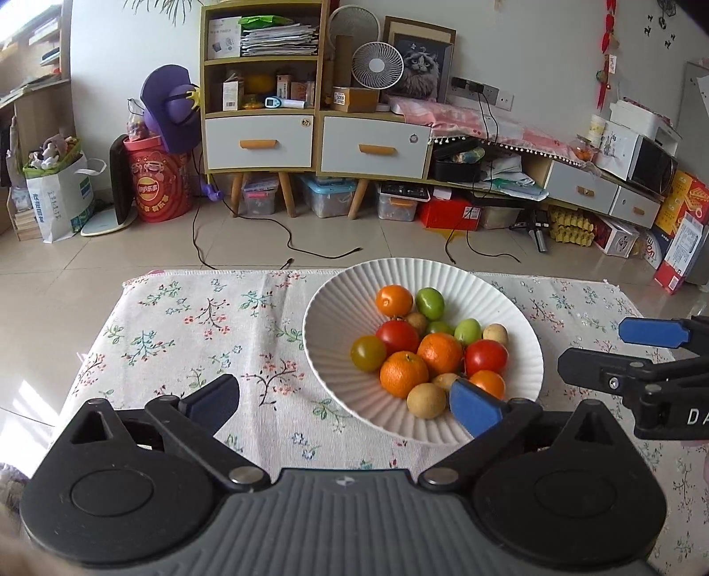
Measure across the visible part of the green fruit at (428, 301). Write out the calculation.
Real size ≈ 3.1 cm
Endpoints: (418, 292), (443, 313)
Apparent size = √((443 − 418)² + (313 − 292)²) = 33 px
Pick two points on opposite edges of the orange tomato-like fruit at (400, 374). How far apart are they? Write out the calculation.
Real size ≈ 3.5 cm
Endpoints: (384, 388), (421, 359)
Apparent size = √((421 − 384)² + (388 − 359)²) = 47 px
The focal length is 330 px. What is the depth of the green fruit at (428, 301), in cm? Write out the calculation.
Depth = focal length × real size ÷ apparent size = 330 × 3.1 ÷ 33 = 31.0 cm
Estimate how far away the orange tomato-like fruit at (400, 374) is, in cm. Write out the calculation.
Depth = focal length × real size ÷ apparent size = 330 × 3.5 ÷ 47 = 24.6 cm
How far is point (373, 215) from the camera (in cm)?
124.0
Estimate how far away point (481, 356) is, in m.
0.241
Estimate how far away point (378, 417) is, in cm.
20.8
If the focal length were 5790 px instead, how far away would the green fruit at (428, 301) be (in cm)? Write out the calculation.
Depth = focal length × real size ÷ apparent size = 5790 × 3.1 ÷ 33 = 543.9 cm
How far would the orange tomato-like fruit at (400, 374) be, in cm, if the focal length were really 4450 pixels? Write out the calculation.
Depth = focal length × real size ÷ apparent size = 4450 × 3.5 ÷ 47 = 331.4 cm
